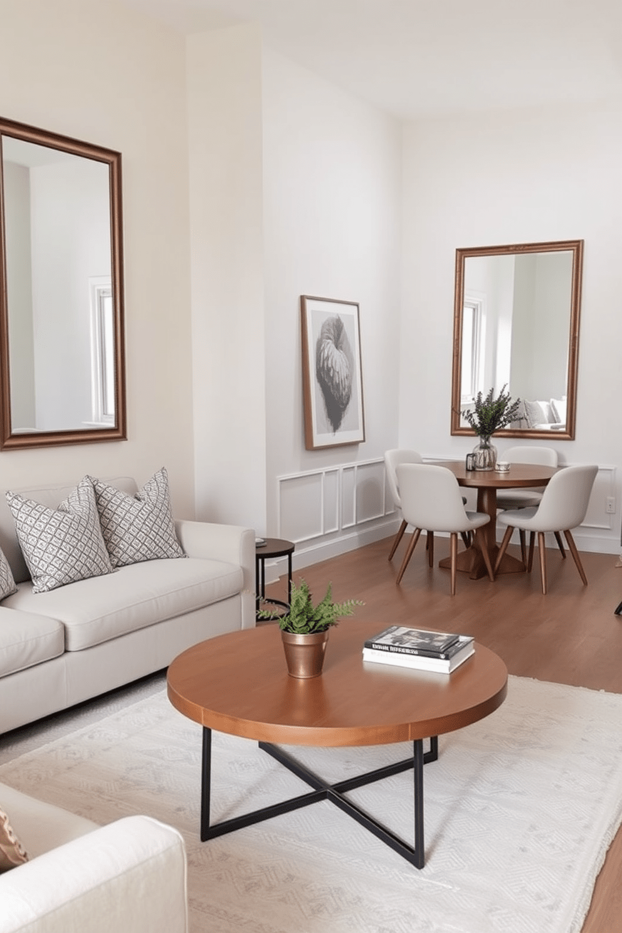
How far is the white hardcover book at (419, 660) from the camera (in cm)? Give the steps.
Endpoints: (362, 660), (473, 653)
Real span ≈ 33.7 cm
Apparent span = √((473 - 362)² + (660 - 653)²) = 111 px
Focal length ≈ 850 px
Depth = focal length · real span / apparent span = 850 · 33.7 / 111 = 258.1 cm
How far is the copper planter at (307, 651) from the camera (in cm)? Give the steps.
Endpoints: (280, 632), (329, 632)
Real span ≈ 14.1 cm
Apparent span = 329 - 280 = 49 px
Depth = focal length · real span / apparent span = 850 · 14.1 / 49 = 244.6 cm
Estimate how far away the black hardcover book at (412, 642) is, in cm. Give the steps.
Endpoints: (364, 644), (459, 635)
Real span ≈ 29.6 cm
Apparent span = √((459 - 364)² + (644 - 635)²) = 95 px
Depth = focal length · real span / apparent span = 850 · 29.6 / 95 = 264.8 cm
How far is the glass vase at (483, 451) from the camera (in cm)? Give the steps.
Endpoints: (489, 436), (489, 470)
Real span ≈ 22.5 cm
Apparent span = 470 - 436 = 34 px
Depth = focal length · real span / apparent span = 850 · 22.5 / 34 = 562.5 cm
